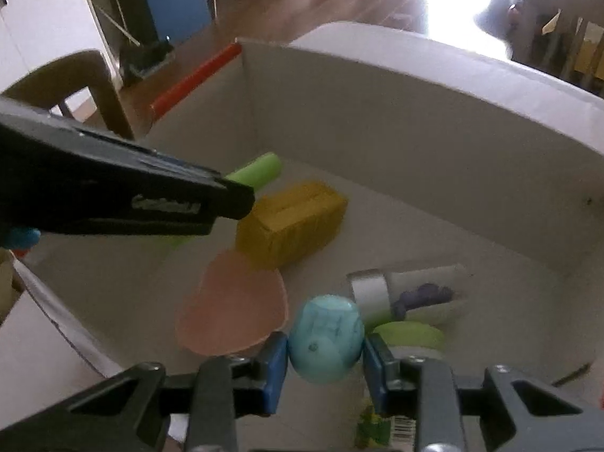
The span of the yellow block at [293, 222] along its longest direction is 7.6 cm.
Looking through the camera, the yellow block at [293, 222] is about 23.2 cm away.
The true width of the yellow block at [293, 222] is 4.7 cm.
